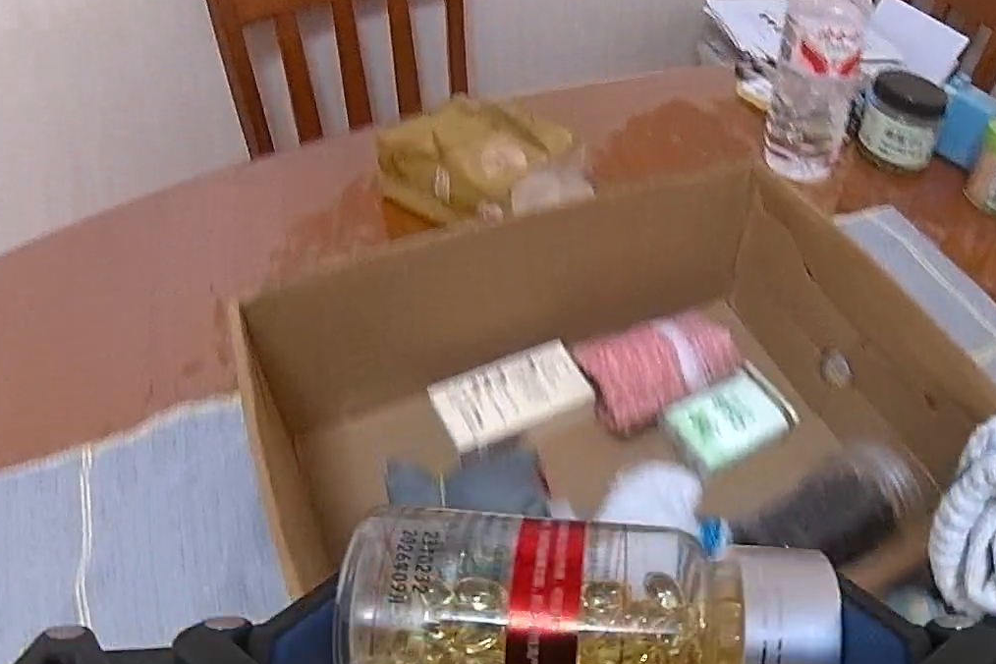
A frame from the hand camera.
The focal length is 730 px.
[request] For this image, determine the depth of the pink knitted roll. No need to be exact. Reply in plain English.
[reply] Its depth is about 14 inches.
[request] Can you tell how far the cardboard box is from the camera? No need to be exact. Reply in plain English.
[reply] That's 13 inches.
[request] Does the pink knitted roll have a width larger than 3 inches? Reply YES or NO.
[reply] NO.
